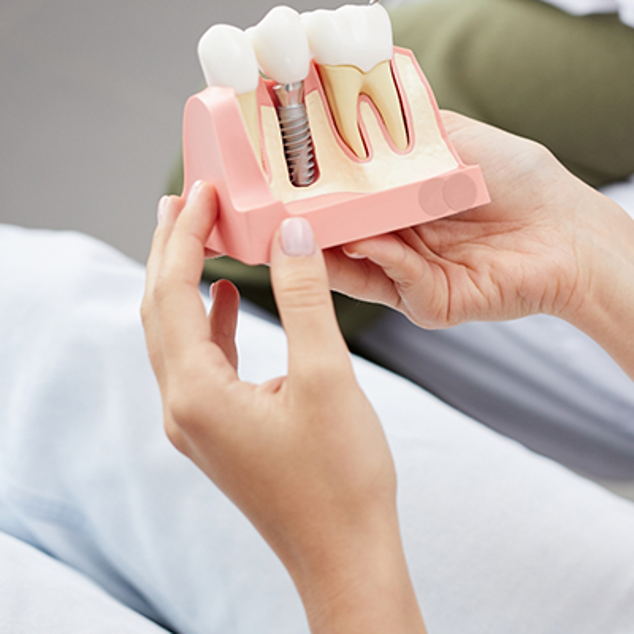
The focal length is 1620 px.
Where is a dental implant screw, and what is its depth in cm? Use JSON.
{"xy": [297, 133], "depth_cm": 61.8}
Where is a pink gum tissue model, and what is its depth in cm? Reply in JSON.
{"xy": [320, 132], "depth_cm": 63.9}
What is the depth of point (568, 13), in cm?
91.7
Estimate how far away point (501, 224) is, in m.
0.655
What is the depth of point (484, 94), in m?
0.888
